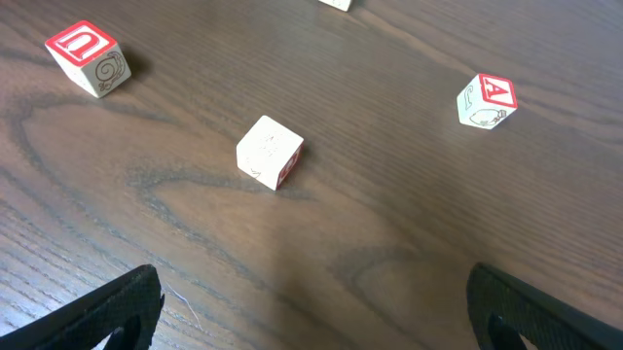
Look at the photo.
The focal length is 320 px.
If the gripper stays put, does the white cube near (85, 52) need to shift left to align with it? No
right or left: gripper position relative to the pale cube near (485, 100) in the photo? left
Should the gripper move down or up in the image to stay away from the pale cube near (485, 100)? down
